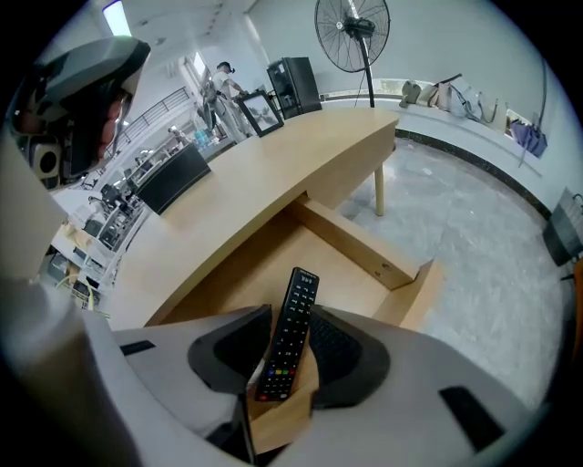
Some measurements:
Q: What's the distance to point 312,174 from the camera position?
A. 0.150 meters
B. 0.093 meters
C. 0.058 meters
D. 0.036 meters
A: A
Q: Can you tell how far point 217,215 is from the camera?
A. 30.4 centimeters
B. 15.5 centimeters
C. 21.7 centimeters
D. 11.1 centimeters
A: B
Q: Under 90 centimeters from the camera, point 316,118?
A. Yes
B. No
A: A
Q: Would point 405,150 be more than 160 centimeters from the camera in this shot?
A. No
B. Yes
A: A
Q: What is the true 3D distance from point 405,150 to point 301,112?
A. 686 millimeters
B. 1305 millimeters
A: B
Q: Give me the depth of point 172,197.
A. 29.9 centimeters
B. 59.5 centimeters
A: A
